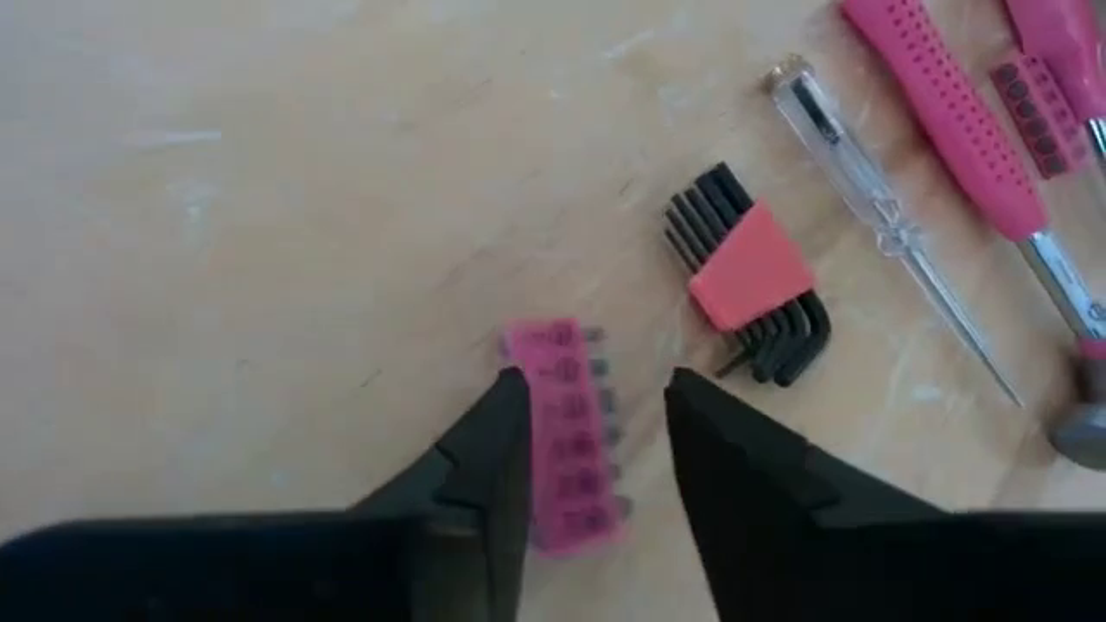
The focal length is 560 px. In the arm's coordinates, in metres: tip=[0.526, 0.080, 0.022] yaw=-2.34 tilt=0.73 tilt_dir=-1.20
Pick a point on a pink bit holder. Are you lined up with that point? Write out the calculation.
Pink bit holder: at (562, 434)
Spot straight below the gripper: (578, 410)
Error right in the image ~ -0.004 m
Error up in the image ~ -0.005 m
Image right, in the arm's axes = (cos(yaw), sin(yaw)) = (cos(-2.34), sin(-2.34)) = (-0.696, -0.718)
Image up, in the arm's axes = (-sin(yaw), cos(yaw)) = (0.718, -0.696)
Move = error right * image right + error up * image up = -0.004 * (-0.696, -0.718) + (-0.005) * (0.718, -0.696) = (-0.001, 0.006) m
New position = tip + move = (0.526, 0.080) + (-0.001, 0.006) = (0.525, 0.086) m
Distance to move = sqrt((-0.001)**2 + 0.006**2) = 0.006 m
Lined up (within 0.02 m)? 0.006 < 0.02, so yes
